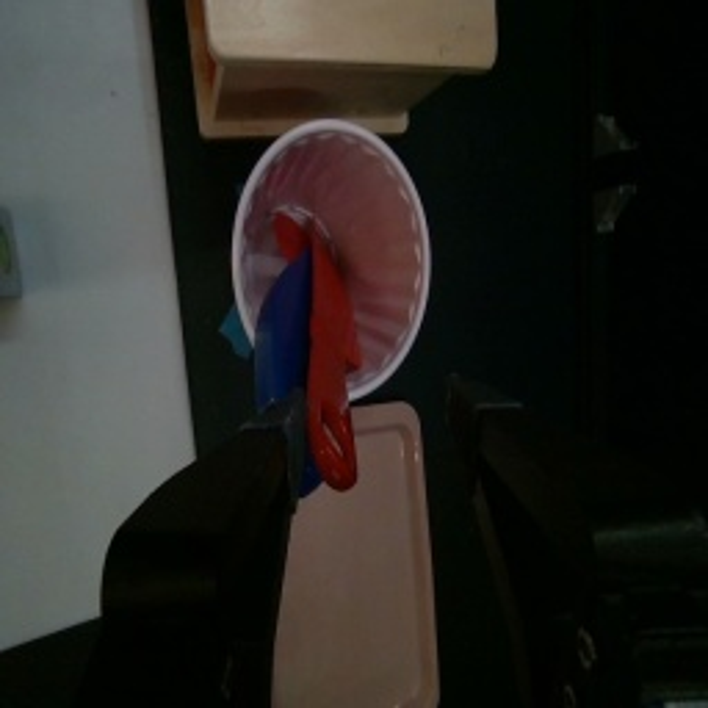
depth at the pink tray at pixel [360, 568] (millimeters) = 358
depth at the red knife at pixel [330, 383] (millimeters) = 180
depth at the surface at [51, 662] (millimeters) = 276
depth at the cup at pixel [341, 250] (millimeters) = 308
